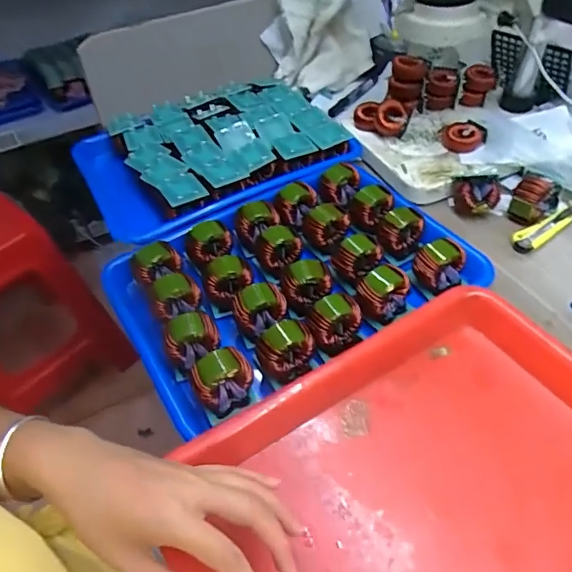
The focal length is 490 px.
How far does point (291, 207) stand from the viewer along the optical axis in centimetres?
53.7

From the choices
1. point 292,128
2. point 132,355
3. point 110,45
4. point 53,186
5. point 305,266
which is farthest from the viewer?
point 53,186

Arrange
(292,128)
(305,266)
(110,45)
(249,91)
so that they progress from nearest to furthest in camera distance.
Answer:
(305,266)
(292,128)
(249,91)
(110,45)

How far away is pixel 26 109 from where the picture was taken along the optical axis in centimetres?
145.4

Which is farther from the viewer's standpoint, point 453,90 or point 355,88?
point 355,88

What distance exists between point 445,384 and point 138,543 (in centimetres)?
27.4

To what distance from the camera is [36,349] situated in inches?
58.57

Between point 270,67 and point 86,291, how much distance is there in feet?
2.211

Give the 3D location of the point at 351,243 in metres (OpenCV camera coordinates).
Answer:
(0.064, -0.042, 0.473)

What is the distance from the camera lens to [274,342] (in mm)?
401

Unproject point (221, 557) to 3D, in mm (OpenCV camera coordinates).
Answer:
(-35, 148, 266)

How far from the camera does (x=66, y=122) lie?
57.05 inches

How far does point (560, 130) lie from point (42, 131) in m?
1.427

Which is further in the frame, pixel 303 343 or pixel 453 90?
pixel 453 90

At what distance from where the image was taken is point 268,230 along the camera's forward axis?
19.85 inches

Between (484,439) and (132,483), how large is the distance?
272 mm

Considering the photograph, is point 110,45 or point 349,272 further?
point 110,45

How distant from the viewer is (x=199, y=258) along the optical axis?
20.14 inches

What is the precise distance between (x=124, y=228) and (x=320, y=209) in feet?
0.735

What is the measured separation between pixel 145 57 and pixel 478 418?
33.68 inches

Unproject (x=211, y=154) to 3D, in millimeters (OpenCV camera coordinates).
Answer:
(-93, -165, 612)

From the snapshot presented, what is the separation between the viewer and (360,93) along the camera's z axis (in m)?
0.779

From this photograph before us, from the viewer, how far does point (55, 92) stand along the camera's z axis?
55.58 inches
